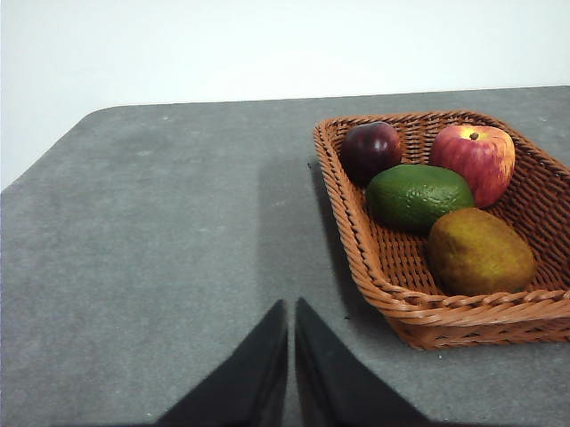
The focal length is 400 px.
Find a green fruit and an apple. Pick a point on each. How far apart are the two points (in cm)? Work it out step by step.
Green fruit: pixel (408, 196), depth ≈ 31.3 cm
Apple: pixel (476, 151), depth ≈ 33.2 cm
Difference in the image plane ≈ 7.1 cm
Depth difference = 33.2 − 31.3 = 1.9 cm
Straight-line distance = √(difference in the image plane² + depth difference²) = √(7.1² + 1.9²) = 7.3 cm
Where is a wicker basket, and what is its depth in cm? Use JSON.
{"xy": [533, 320], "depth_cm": 21.0}
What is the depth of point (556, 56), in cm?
70.0
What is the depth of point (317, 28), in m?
0.64
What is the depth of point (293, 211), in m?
0.39
